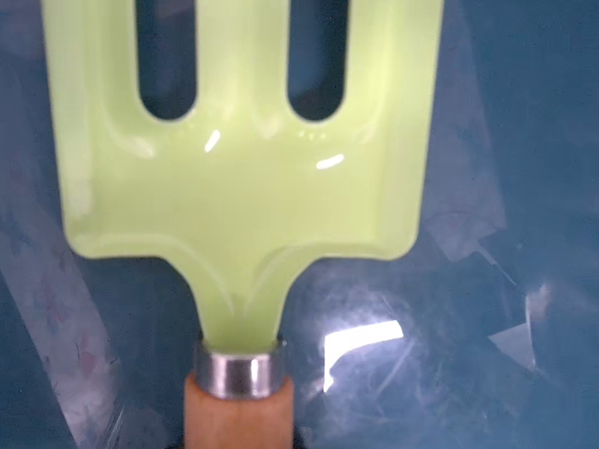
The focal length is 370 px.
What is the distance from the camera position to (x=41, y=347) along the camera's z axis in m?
0.077

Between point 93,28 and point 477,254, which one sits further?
point 477,254

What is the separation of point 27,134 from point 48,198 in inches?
0.50

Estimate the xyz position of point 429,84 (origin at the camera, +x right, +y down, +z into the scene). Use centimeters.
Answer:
(2.4, -2.5, 7.9)

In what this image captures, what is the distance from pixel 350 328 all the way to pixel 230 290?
0.032m

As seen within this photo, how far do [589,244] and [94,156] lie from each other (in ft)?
0.356

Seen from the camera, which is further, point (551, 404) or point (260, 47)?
point (551, 404)

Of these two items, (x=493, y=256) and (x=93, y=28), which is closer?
(x=93, y=28)

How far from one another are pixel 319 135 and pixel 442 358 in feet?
0.196

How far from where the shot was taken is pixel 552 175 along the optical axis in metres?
0.093

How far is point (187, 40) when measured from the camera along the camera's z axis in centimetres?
7.3

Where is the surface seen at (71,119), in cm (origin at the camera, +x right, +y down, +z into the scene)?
(-4.3, -1.9, 6.6)

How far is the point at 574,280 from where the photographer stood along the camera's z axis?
99mm

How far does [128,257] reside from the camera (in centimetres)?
7.8

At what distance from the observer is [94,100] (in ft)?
0.217

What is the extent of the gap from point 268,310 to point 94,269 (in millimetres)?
40

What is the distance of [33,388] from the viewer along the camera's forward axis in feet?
0.256

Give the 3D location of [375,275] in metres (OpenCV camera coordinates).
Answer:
(0.016, 0.011, 0.090)

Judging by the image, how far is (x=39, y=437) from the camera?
0.080 meters

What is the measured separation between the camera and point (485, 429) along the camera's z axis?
103mm
